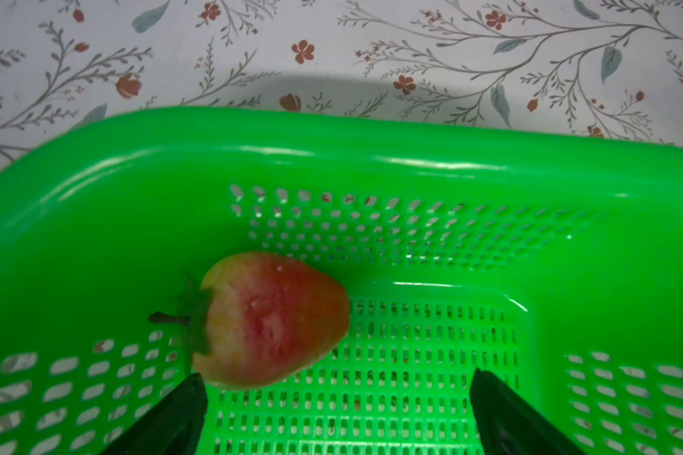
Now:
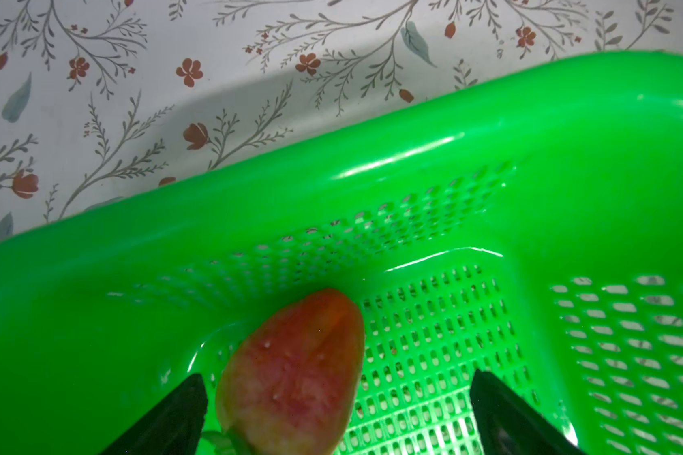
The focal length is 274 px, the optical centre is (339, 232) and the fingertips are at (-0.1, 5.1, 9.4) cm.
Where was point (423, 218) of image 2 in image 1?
[471, 240]
